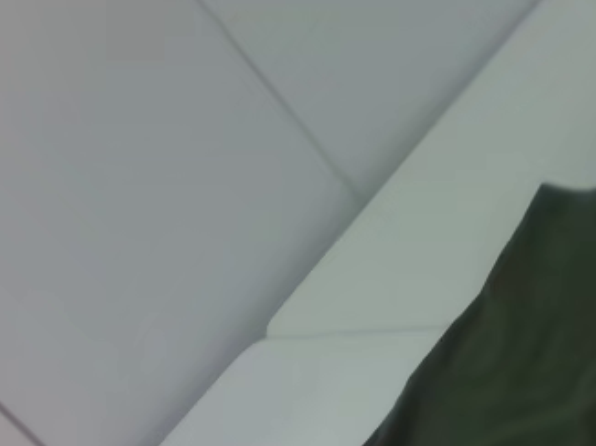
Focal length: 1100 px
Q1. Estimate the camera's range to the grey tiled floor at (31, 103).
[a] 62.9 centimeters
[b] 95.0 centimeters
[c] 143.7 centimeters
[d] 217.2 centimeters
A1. b

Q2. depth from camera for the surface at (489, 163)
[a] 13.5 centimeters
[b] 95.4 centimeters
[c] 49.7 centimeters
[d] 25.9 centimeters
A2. b

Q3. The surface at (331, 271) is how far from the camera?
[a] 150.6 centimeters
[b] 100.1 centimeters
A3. b

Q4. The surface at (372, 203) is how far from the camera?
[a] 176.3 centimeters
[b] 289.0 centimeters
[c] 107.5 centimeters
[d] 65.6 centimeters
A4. c

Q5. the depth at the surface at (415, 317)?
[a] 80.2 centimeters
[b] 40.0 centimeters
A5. a

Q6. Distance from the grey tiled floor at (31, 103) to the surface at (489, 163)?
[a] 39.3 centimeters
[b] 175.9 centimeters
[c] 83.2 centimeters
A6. a

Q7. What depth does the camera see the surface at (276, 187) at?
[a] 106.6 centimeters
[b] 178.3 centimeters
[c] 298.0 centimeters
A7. a

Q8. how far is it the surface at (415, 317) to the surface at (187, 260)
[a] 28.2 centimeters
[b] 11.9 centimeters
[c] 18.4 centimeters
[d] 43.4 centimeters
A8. a

